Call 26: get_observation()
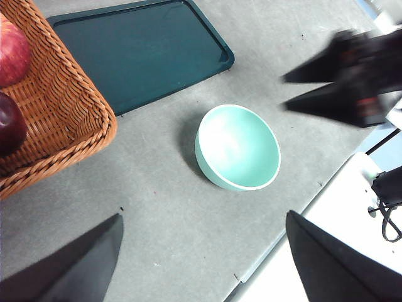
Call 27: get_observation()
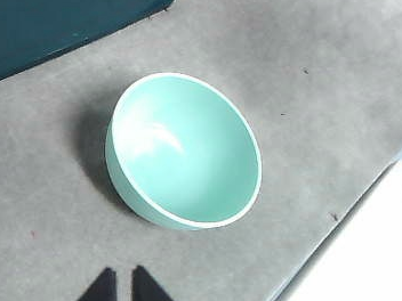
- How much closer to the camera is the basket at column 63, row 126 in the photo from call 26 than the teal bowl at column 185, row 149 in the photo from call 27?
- 0.102 m
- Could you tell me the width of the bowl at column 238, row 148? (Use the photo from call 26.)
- 0.117 m
